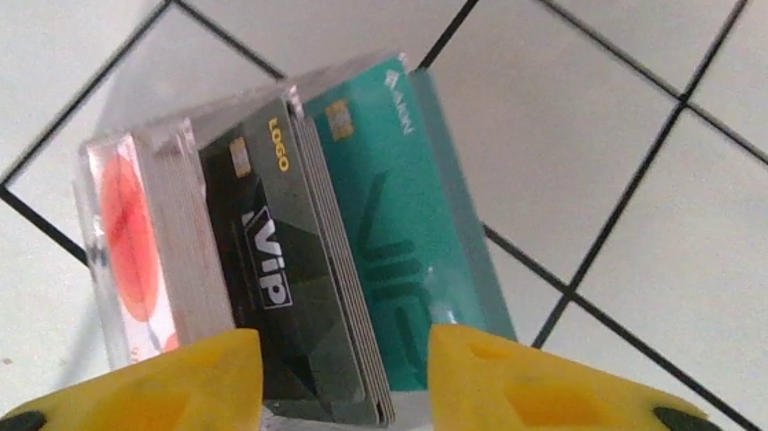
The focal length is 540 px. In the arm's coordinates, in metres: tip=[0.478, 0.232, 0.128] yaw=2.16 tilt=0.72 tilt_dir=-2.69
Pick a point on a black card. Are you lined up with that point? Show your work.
Black card: at (260, 258)
Going straight down, the gripper lands at: (316, 332)
Error right in the image ≈ -0.016 m
Error up in the image ≈ 0.021 m
Image right, in the arm's axes = (cos(yaw), sin(yaw)) = (cos(2.16), sin(2.16)) = (-0.556, 0.831)
Image up, in the arm's axes = (-sin(yaw), cos(yaw)) = (-0.831, -0.556)
Move = error right * image right + error up * image up = -0.016 * (-0.556, 0.831) + 0.021 * (-0.831, -0.556) = (-0.009, -0.025) m
New position = tip + move = (0.478, 0.232) + (-0.009, -0.025) = (0.469, 0.207) m
Distance to move = sqrt((-0.009)^2 + (-0.025)^2) = 0.027 m
Lined up (within 0.02 m)? 0.027 >= 0.02, so no
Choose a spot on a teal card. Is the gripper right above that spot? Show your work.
Teal card: at (393, 218)
Going straight down, the gripper lands at: (316, 332)
Error right in the image ≈ 0.021 m
Error up in the image ≈ 0.030 m
Image right, in the arm's axes = (cos(yaw), sin(yaw)) = (cos(2.16), sin(2.16)) = (-0.556, 0.831)
Image up, in the arm's axes = (-sin(yaw), cos(yaw)) = (-0.831, -0.556)
Move = error right * image right + error up * image up = 0.021 * (-0.556, 0.831) + 0.030 * (-0.831, -0.556) = (-0.037, 0.001) m
New position = tip + move = (0.478, 0.232) + (-0.037, 0.001) = (0.441, 0.233) m
Distance to move = sqrt((-0.037)^2 + 0.001^2) = 0.037 m
Lined up (within 0.02 m)? 0.037 >= 0.02, so no
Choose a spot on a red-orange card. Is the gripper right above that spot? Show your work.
Red-orange card: at (133, 239)
Going straight down, the gripper lands at: (316, 332)
Error right in the image ≈ -0.053 m
Error up in the image ≈ 0.027 m
Image right, in the arm's axes = (cos(yaw), sin(yaw)) = (cos(2.16), sin(2.16)) = (-0.556, 0.831)
Image up, in the arm's axes = (-sin(yaw), cos(yaw)) = (-0.831, -0.556)
Move = error right * image right + error up * image up = -0.053 * (-0.556, 0.831) + 0.027 * (-0.831, -0.556) = (0.007, -0.059) m
New position = tip + move = (0.478, 0.232) + (0.007, -0.059) = (0.485, 0.173) m
Distance to move = sqrt(0.007^2 + (-0.059)^2) = 0.059 m
Lined up (within 0.02 m)? 0.059 >= 0.02, so no
